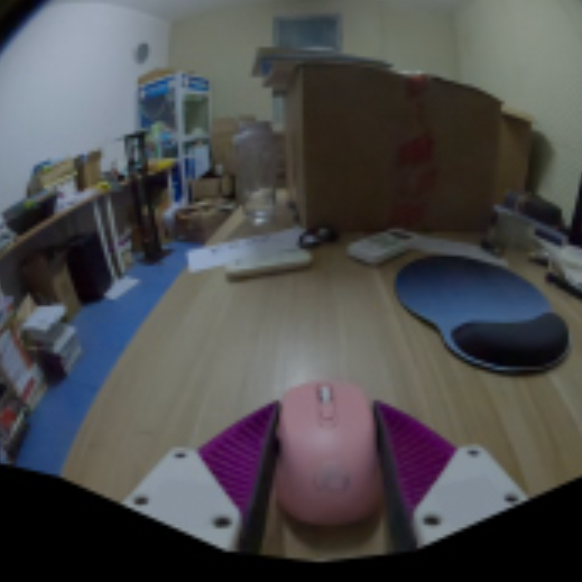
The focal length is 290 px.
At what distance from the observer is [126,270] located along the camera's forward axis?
7.443ft

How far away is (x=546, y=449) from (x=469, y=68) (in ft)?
12.881

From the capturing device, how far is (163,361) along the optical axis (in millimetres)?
262

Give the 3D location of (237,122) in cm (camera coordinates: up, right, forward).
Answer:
(176.7, -60.7, 271.1)

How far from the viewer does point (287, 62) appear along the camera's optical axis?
1.303ft

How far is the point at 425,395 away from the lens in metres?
0.206

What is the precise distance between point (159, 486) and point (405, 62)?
4081 millimetres

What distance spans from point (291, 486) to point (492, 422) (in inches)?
6.26

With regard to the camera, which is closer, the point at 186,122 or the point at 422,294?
the point at 422,294

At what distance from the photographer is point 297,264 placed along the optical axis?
405 mm

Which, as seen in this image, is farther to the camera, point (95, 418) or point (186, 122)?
point (186, 122)

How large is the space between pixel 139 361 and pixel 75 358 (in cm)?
151.6

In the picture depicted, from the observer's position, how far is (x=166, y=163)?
2.615m

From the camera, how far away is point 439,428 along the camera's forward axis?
0.580 feet

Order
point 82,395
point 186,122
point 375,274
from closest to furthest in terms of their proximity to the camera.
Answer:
point 375,274
point 82,395
point 186,122

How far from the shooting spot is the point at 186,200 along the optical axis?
9.812ft

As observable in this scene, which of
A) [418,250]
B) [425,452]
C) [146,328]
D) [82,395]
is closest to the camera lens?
[425,452]

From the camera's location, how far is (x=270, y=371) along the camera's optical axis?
0.810 feet

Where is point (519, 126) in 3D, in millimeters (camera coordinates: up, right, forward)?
(1241, 1631, 1381)

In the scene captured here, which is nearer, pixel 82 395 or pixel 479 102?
pixel 479 102

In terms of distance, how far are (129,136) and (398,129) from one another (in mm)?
2343

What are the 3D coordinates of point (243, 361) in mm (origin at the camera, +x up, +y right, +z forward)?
(-63, -43, 259)

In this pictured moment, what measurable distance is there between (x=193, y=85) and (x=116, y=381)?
3591mm
